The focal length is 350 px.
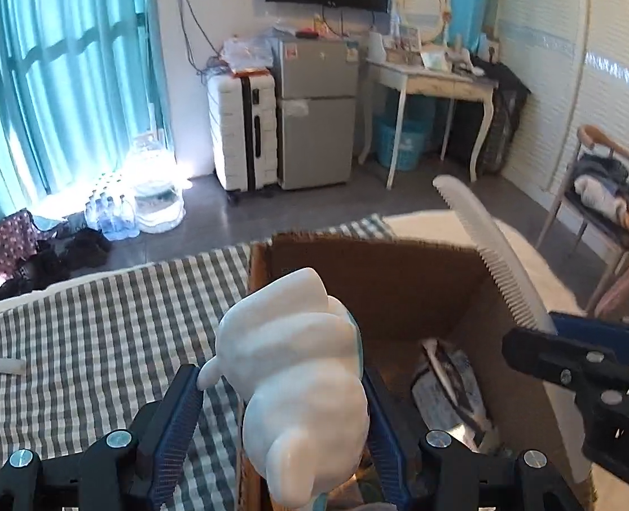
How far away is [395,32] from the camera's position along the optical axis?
1.65 m

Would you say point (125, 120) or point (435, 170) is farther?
point (435, 170)

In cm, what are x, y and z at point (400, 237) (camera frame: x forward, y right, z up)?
(51.8, 13.1, 2.9)

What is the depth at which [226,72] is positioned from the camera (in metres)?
1.39

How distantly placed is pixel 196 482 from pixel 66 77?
1980mm

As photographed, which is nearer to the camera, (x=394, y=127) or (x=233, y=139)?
(x=233, y=139)

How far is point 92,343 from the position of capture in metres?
0.34

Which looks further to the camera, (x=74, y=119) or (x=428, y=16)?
(x=428, y=16)

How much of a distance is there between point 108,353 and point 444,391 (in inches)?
13.79

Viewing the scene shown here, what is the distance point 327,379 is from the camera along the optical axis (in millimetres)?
72

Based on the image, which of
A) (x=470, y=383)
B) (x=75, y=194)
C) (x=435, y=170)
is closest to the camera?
(x=470, y=383)

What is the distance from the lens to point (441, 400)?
0.26 meters

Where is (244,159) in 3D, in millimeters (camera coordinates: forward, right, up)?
(1581, -322, 458)

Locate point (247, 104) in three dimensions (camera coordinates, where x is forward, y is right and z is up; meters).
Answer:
(1.412, -0.276, 0.672)

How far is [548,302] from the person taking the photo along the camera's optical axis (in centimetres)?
44.4

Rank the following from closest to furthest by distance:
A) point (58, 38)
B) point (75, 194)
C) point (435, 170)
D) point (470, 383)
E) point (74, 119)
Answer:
1. point (470, 383)
2. point (58, 38)
3. point (74, 119)
4. point (75, 194)
5. point (435, 170)

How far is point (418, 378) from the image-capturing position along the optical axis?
0.32m

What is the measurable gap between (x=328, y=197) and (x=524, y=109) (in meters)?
1.56

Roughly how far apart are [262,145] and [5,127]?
1415 millimetres

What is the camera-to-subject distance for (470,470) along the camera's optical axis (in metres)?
0.06

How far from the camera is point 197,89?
5.340 feet

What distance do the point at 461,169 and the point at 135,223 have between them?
2054mm

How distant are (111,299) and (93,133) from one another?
1694mm
